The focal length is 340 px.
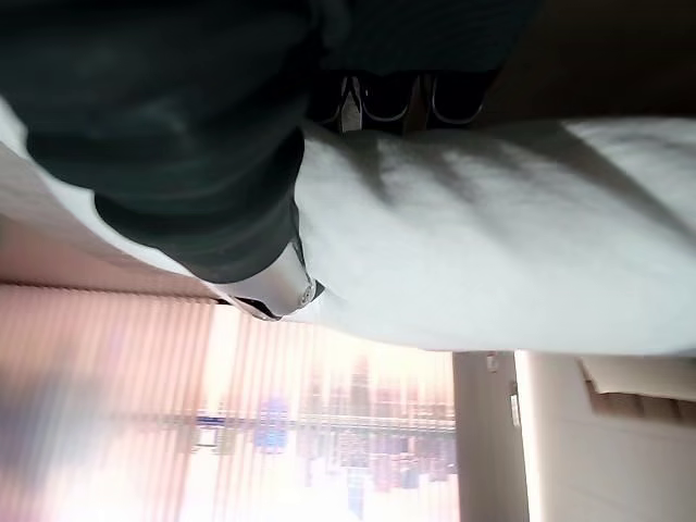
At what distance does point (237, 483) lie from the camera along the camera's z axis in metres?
1.60

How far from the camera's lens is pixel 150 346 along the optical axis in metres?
1.73

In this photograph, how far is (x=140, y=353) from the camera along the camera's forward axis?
1.72 metres

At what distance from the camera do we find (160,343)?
5.718 ft

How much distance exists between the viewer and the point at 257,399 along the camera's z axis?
1.71 metres

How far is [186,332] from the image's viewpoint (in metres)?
1.77

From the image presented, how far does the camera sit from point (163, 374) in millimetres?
1704

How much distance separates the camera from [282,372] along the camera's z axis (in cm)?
174.9
